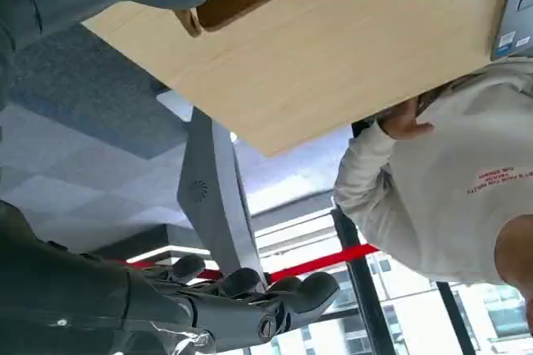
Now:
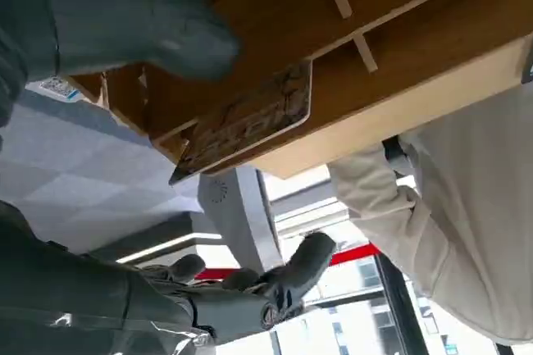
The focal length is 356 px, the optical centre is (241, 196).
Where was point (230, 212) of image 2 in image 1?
[209, 212]
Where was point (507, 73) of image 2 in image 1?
[478, 49]
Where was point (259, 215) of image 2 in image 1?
[238, 217]
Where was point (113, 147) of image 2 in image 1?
[92, 149]
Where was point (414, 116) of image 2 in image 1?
[393, 92]
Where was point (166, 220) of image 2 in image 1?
[142, 231]
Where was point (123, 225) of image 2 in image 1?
[96, 235]
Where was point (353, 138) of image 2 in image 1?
[336, 111]
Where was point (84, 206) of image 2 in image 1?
[56, 212]
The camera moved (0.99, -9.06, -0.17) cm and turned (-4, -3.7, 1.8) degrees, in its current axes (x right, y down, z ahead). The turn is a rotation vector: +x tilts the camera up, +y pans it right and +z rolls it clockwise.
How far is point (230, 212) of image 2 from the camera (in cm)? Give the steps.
In image 1: (209, 212)
Lens distortion: small
Corrected for the turn = (209, 212) rotated by (4, 3.7, -1.8) degrees = (232, 188)
Parallax in y = 188 - 212 = -24 px
Pixels from centre = 188 - 196 = -8 px
Depth = (focal length × move down - pixels from centre × move ahead) / parallax = (356 × (-9.06) - (-8) × (-0.17)) / (-24) = (-3225.36 - 1.36) / (-24) = -3226.72 / (-24) = 134.4 cm
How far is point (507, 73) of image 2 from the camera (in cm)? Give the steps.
In image 1: (478, 49)
Lens distortion: small
Corrected for the turn = (478, 49) rotated by (4, 3.7, -1.8) degrees = (516, 3)
Parallax in y = 3 - 73 = -70 px
Pixels from centre = 3 - 196 = -193 px
Depth = (focal length × move down - pixels from centre × move ahead) / parallax = (356 × (-9.06) - (-193) × (-0.17)) / (-70) = (-3225.36 - 32.81) / (-70) = -3258.17 / (-70) = 46.5 cm
